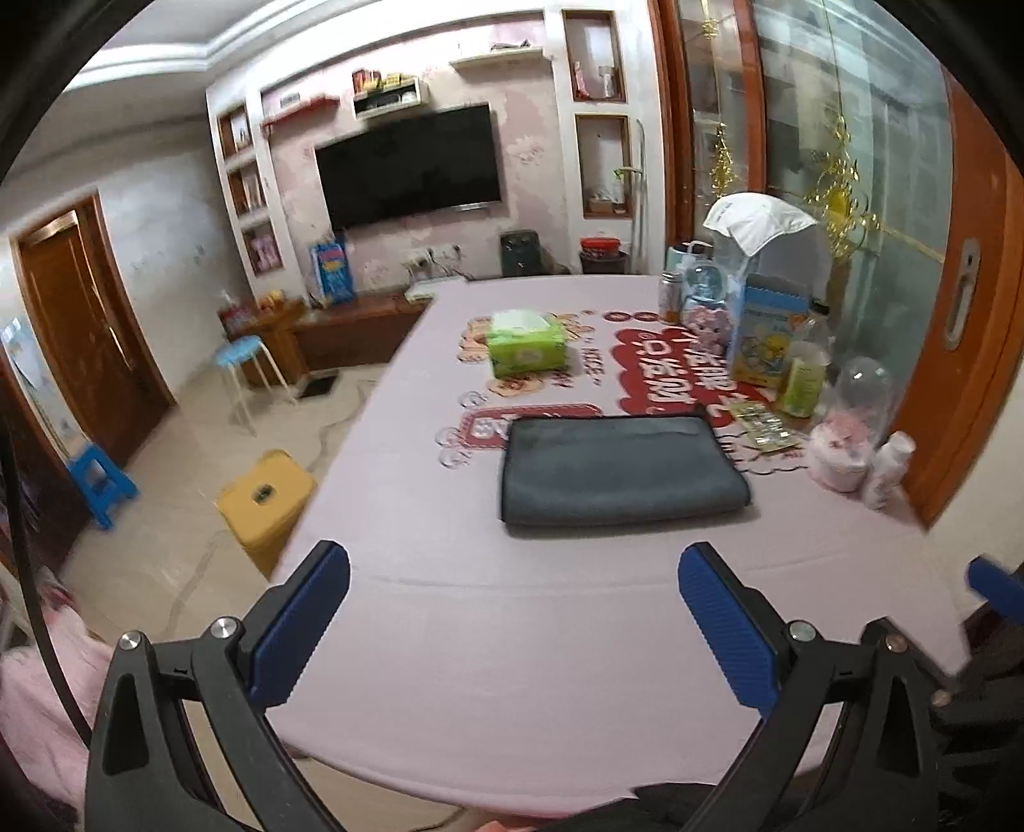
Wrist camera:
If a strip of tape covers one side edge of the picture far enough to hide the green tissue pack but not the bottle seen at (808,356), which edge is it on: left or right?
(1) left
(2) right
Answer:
1
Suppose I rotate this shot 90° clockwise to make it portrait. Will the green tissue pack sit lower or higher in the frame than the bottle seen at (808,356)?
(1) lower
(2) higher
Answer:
2
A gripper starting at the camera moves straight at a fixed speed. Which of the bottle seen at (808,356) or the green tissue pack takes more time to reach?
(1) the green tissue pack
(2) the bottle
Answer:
1
